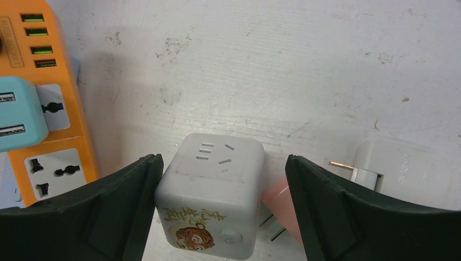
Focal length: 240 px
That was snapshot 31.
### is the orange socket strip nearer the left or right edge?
Left.

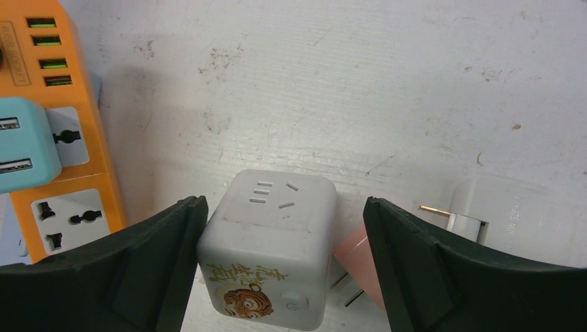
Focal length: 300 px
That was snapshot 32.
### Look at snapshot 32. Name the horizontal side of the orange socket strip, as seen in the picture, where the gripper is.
Right.

